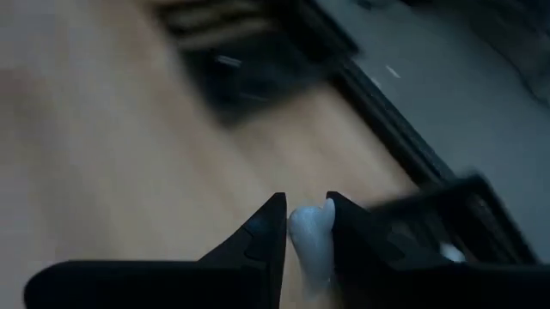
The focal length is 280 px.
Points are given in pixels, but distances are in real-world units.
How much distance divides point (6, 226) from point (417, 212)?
11.13 inches

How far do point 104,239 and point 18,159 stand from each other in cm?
8.5

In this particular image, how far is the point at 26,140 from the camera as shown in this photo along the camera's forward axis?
202mm

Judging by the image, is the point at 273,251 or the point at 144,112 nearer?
the point at 273,251

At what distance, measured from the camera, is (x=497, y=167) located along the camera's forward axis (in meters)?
1.493

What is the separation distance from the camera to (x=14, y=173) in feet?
0.625

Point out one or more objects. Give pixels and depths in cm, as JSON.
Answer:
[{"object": "small white trinket", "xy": [311, 225], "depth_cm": 9.5}]

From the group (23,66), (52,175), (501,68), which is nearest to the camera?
(52,175)

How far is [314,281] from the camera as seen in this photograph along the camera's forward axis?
0.311 feet

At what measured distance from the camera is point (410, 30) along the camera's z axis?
1.848m

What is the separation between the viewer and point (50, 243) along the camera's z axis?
0.178 m

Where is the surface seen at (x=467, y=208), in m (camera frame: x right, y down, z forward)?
(0.164, 0.045, 0.239)

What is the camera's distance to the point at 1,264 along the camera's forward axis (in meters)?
0.168

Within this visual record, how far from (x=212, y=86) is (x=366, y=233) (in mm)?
221

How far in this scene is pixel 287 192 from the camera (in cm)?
23.6

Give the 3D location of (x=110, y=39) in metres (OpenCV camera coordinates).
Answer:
(-0.156, -0.110, 0.259)

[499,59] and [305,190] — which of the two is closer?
[305,190]

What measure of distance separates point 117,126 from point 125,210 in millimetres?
71
